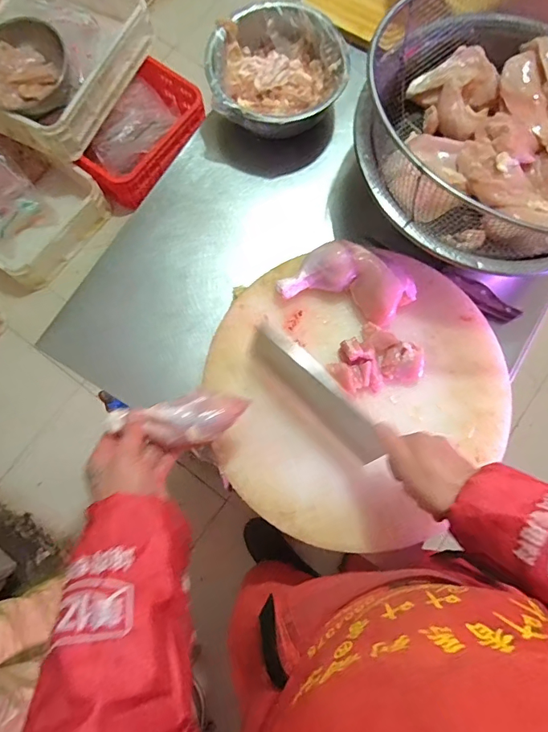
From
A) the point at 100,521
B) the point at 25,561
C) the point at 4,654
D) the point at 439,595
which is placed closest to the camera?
the point at 439,595

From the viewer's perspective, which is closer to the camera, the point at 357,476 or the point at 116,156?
the point at 357,476

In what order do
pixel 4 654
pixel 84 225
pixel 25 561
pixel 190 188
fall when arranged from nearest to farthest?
pixel 190 188
pixel 4 654
pixel 25 561
pixel 84 225

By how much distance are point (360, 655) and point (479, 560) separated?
0.18 metres

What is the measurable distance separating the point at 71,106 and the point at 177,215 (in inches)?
39.74

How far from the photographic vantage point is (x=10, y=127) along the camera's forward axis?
4.643 ft

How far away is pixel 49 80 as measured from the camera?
1.31 metres

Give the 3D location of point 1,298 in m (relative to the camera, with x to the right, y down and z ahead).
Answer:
(-0.917, -0.225, 1.501)

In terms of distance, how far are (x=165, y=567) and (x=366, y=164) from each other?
20.38 inches

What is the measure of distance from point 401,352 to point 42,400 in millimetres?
1293

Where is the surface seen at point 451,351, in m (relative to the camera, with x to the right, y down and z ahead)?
(0.244, -0.019, 0.612)

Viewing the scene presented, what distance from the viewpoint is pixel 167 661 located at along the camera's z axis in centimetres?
34.0

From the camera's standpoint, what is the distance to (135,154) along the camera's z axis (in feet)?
4.94

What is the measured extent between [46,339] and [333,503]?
1.508 feet

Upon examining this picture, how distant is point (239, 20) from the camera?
66.9 centimetres

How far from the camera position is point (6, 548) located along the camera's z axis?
4.225 ft

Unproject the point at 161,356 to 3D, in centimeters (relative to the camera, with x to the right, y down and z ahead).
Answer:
(-15.6, -1.3, 62.2)

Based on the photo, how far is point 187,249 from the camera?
2.088 ft

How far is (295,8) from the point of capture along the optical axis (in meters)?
0.66

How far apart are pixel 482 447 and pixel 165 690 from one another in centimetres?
45.3

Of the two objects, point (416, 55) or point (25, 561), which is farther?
point (25, 561)

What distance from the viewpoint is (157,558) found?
1.253 ft

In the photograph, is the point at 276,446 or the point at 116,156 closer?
the point at 276,446
